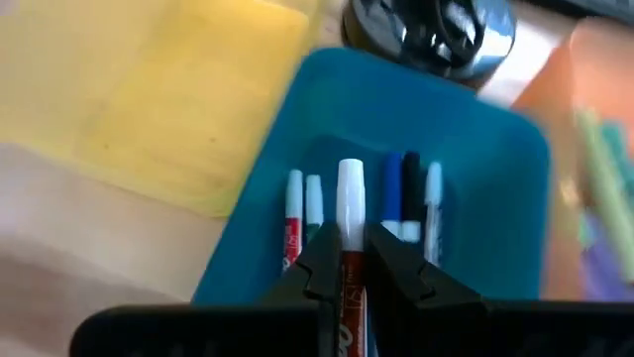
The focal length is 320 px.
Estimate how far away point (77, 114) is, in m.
0.19
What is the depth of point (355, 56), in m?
0.16
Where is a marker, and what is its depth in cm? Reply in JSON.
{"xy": [293, 186], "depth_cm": 18.5}
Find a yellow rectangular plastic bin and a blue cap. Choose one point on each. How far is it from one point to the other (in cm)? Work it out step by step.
Yellow rectangular plastic bin: at (144, 80), depth ≈ 20.7 cm
Blue cap: at (394, 158), depth ≈ 20.0 cm
Difference across the image ≈ 16.9 cm
Depth difference = 20.7 - 20.0 = 0.7 cm
Distance = √(difference across the image² + depth difference²) = √(16.9² + 0.7²) = 16.9 cm
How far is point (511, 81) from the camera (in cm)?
24.7
